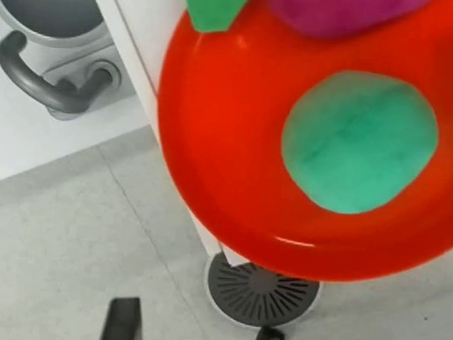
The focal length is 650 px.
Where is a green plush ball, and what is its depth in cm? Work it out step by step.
Position in the image: (363, 129)
Edge pixels: (304, 192), (410, 85)
Span in pixels = √((410 - 304)² + (192 - 85)²) = 151 px
Actual span ≈ 6.3 cm
Depth = focal length · actual span / span in pixels = 650 · 6.3 / 151 = 27.1 cm
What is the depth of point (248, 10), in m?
0.302
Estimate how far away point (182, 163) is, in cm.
33.8
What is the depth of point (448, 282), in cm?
123.1
